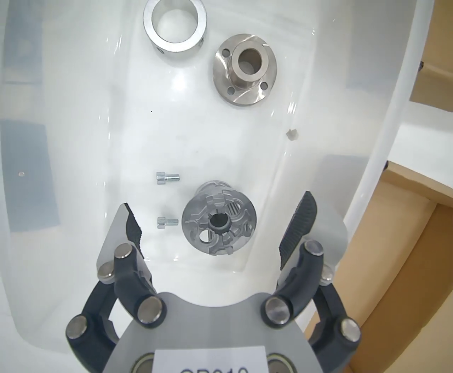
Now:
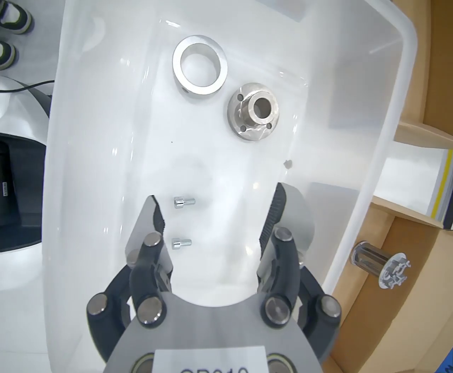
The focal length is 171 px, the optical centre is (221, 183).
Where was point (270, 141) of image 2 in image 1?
[268, 106]
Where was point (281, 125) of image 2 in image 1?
[281, 86]
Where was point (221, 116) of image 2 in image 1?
[206, 79]
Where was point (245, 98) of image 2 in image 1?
[231, 53]
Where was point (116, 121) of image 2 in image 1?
[95, 92]
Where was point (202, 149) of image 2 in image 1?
[187, 119]
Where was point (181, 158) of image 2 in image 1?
[164, 129]
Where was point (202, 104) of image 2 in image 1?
[183, 67]
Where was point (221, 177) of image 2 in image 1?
[211, 150]
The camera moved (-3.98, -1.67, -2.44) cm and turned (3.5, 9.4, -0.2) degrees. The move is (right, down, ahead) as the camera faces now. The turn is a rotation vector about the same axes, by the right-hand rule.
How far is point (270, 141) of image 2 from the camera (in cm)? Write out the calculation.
Same point in image 1: (268, 106)
Lens distortion: small
Without the rotation = (268, 106) rotated by (-3.5, -9.4, 0.2) degrees = (238, 120)
Disparity in x = 238 - 270 = -32 px
Pixels from centre = 238 - 221 = 17 px
Depth = (focal length × move right - pixels from centre × move ahead) / disparity = (171 × (-3.98) - 17 × (-2.44)) / (-32) = (-680.58 - (-41.48)) / (-32) = -639.1 / (-32) = 20.0 cm
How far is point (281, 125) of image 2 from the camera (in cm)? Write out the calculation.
Same point in image 1: (281, 86)
Lens distortion: small
Without the rotation = (281, 86) rotated by (-3.5, -9.4, 0.2) degrees = (250, 103)
Disparity in x = 250 - 281 = -31 px
Pixels from centre = 250 - 221 = 29 px
Depth = (focal length × move right - pixels from centre × move ahead) / disparity = (171 × (-3.98) - 29 × (-2.44)) / (-31) = (-680.58 - (-70.76)) / (-31) = -609.82 / (-31) = 19.7 cm
